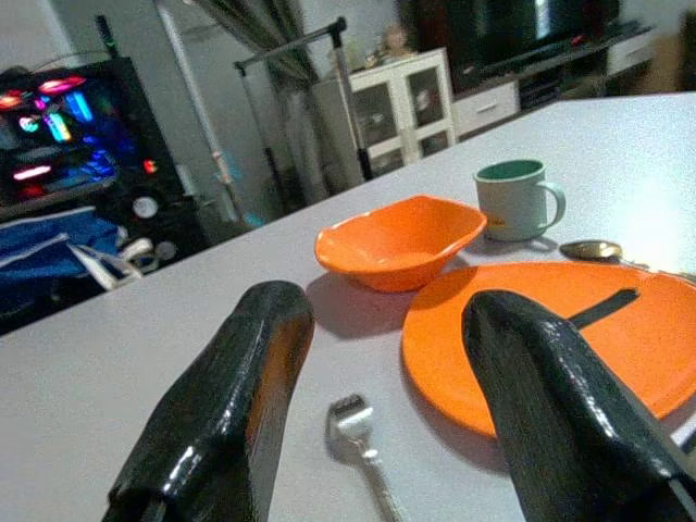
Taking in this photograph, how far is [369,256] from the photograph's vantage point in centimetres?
55.6

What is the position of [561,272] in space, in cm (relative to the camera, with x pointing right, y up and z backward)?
(20.4, -1.1, -42.9)

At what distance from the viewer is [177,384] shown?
67 mm

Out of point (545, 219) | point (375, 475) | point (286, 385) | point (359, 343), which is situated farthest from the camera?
point (545, 219)

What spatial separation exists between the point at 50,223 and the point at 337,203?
1.656 ft

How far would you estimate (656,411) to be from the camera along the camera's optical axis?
0.266m

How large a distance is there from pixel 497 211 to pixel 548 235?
67 mm

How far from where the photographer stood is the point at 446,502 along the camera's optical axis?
257 mm

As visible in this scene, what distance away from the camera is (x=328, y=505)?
0.273m

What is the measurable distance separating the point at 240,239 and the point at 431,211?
38.7 centimetres

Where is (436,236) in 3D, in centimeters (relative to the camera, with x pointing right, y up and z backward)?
(10.3, 2.9, -54.1)

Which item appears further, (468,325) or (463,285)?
(463,285)

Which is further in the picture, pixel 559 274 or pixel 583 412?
pixel 559 274

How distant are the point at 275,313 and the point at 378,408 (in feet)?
0.904

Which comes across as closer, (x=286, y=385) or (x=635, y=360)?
(x=286, y=385)

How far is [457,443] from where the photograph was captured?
0.292 metres

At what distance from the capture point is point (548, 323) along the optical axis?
0.250 ft

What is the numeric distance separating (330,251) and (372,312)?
3.97 inches

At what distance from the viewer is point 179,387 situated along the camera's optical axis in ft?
0.215

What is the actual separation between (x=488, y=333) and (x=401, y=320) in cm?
34.4

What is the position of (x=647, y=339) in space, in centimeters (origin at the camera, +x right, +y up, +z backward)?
(21.6, -5.8, -32.2)

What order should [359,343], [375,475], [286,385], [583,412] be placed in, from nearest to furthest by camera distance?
[583,412]
[286,385]
[375,475]
[359,343]

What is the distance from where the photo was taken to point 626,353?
1.041 feet
